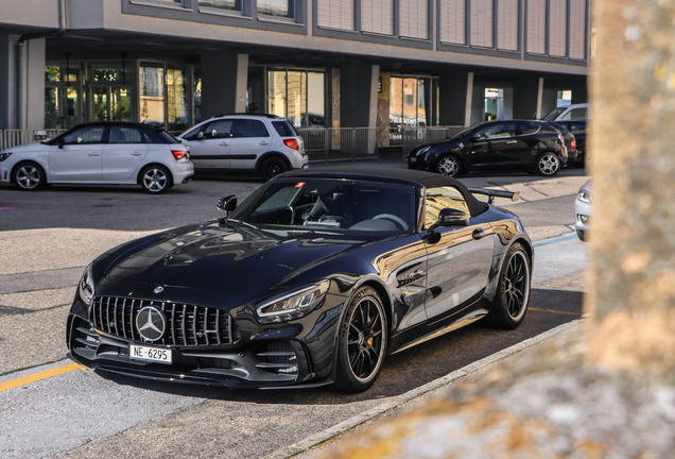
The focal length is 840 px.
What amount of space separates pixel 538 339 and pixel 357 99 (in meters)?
27.7

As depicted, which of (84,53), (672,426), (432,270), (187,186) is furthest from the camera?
(84,53)

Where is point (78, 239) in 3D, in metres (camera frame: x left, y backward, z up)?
(3.59, -11.70, -0.14)

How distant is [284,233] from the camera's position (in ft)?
19.5

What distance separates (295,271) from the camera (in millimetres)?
4973

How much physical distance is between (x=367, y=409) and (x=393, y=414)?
0.85 ft

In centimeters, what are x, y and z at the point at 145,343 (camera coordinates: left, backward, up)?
(111, -490, -66)

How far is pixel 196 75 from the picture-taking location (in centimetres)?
3056

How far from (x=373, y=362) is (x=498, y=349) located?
1479 millimetres

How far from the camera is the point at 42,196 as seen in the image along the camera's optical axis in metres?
17.6

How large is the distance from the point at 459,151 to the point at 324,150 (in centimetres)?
581

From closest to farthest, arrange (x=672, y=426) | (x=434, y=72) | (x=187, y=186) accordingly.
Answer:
1. (x=672, y=426)
2. (x=187, y=186)
3. (x=434, y=72)

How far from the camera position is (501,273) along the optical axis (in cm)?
676

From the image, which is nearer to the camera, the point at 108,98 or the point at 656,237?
the point at 656,237

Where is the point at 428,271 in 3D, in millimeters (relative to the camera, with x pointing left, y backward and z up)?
(-620, -5770, -286)

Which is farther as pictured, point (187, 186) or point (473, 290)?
point (187, 186)

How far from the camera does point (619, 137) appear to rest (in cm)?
121

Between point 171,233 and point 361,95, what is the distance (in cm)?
2751

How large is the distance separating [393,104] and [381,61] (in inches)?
247

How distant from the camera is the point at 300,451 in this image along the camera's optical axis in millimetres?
3930

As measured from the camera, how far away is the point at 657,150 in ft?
3.84

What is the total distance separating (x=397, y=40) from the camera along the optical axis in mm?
30797

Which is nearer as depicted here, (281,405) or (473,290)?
(281,405)
